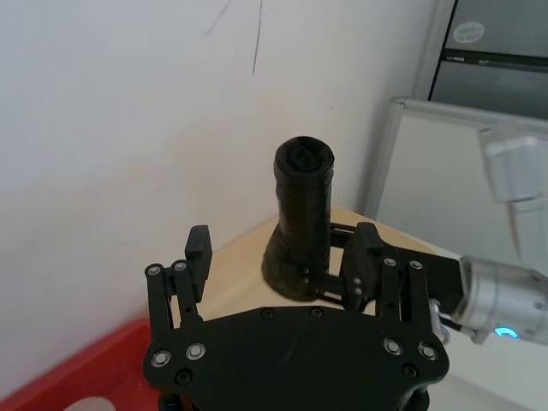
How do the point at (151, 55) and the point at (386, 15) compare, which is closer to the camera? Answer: the point at (151, 55)
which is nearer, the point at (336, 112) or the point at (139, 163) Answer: the point at (139, 163)
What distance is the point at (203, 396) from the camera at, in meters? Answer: approx. 0.091m
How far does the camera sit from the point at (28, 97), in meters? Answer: approx. 0.222m
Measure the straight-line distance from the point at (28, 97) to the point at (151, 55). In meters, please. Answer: approx. 0.097m
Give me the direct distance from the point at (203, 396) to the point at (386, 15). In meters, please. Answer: approx. 0.648m
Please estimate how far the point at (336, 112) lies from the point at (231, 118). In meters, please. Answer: approx. 0.249m
